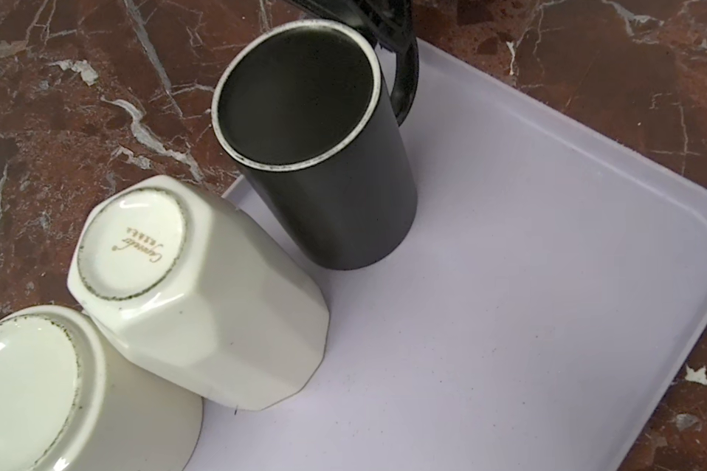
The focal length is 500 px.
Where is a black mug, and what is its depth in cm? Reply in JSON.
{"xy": [319, 162], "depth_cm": 21.5}
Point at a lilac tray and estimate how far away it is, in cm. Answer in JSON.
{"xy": [495, 353], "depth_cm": 26.9}
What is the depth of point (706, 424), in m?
0.243
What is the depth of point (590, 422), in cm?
24.9
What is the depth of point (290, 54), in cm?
23.9
